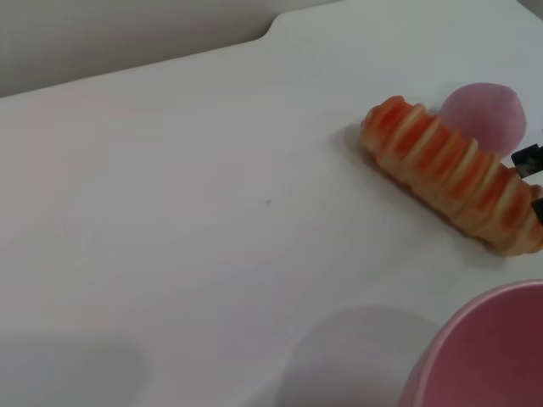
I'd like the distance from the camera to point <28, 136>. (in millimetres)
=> 295 millimetres
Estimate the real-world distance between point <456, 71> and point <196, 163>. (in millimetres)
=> 308 millimetres
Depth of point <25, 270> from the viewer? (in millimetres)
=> 247 millimetres
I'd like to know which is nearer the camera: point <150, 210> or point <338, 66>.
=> point <150, 210>
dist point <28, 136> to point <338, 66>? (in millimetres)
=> 259 millimetres
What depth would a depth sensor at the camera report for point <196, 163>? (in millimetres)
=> 324 millimetres
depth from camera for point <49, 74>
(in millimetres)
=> 344 millimetres
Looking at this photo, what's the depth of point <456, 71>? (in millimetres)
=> 503 millimetres
